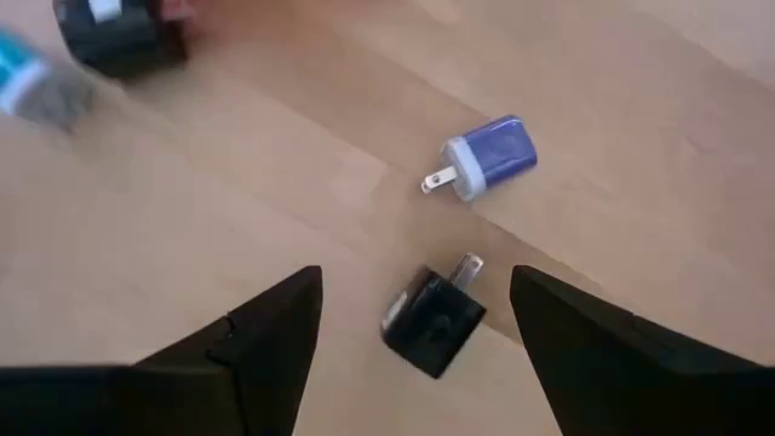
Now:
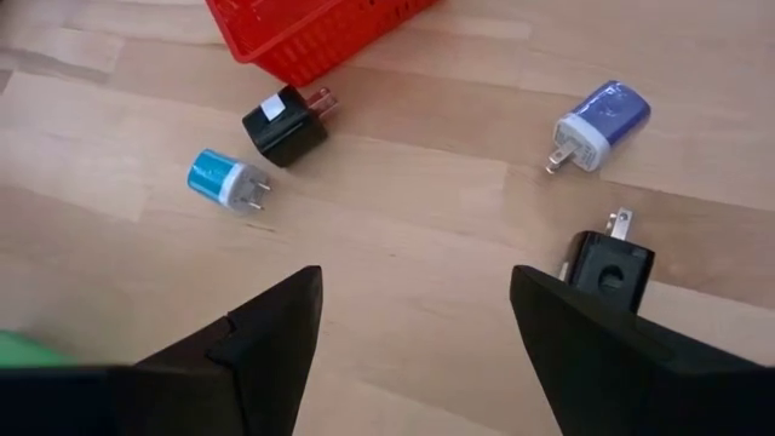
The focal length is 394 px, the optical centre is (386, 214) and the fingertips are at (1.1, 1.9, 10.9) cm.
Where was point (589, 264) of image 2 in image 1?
[423, 307]
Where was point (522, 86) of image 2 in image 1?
[429, 79]
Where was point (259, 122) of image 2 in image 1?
[82, 19]
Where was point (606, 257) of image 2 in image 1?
[440, 304]
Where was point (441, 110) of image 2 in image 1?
[331, 74]
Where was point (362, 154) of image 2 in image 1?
[223, 95]
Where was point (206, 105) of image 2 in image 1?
out of view
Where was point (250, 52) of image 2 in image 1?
out of view
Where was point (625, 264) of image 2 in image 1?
[455, 316]
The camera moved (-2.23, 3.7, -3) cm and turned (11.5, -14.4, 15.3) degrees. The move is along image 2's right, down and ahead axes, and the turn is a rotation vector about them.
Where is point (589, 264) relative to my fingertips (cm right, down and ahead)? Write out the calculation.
Match in image 1: (423, 307)
Lens distortion: small
With the camera's turn undone = (423, 307) rotated by (-11.5, 14.4, -15.3) degrees = (572, 375)
Disparity in y = 375 - 264 = 111 px
Pixels from centre = 375 - 214 = 161 px
Depth = (focal length × move down - pixels from centre × move ahead) / disparity = (394 × 3.7 - 161 × (-3)) / 111 = (1457.8 - (-483)) / 111 = 1940.8 / 111 = 17.5 cm
Right of the camera = (x - centre x) × depth / focal length = (589 - 386) × 17.5 / 394 = 9.0 cm
Down from the camera = (y - centre y) × depth / focal length = (264 - 214) × 17.5 / 394 = 2.2 cm
From the fingertips = (right, down, depth) - fingertips = (9.0, 2.2, 17.5) - (1.1, 1.9, 10.9) = (7.9, 0.3, 6.6) cm
If I closed now, would that point be between the fingertips? no
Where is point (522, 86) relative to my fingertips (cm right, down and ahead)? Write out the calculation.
Match in image 1: (429, 79)
Lens distortion: small
With the camera's turn undone = (429, 79) rotated by (-11.5, 14.4, -15.3) degrees = (501, 138)
Disparity in y = 138 - 86 = 52 px
Pixels from centre = 138 - 214 = -76 px
Depth = (focal length × move down - pixels from centre × move ahead) / disparity = (394 × 3.7 - (-76) × (-3)) / 52 = (1457.8 - 228) / 52 = 1229.8 / 52 = 23.6 cm
Right of the camera ≈ 8.3 cm
Down from the camera ≈ -7.8 cm
From the fingertips = (right, down, depth) - fingertips = (8.3, -7.8, 23.6) - (1.1, 1.9, 10.9) = (7.2, -9.7, 12.7) cm
If I closed now, would that point be between the fingertips? no
